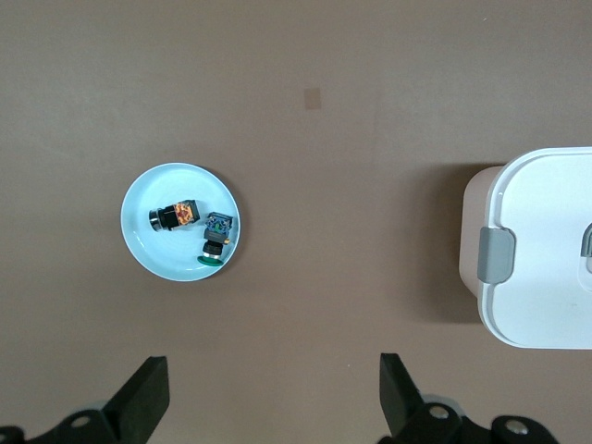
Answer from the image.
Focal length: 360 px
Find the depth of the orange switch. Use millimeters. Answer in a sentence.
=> The camera sees the orange switch at a depth of 531 mm.
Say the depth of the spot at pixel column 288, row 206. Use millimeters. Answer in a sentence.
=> The distance from the camera to the spot at pixel column 288, row 206 is 555 mm.
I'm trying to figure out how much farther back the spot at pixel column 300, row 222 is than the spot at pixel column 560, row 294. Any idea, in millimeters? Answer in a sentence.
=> The camera's distance to the spot at pixel column 300, row 222 is greater than its distance to the spot at pixel column 560, row 294 by 149 mm.
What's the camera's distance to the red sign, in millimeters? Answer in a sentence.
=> There isn't a red sign in this view.
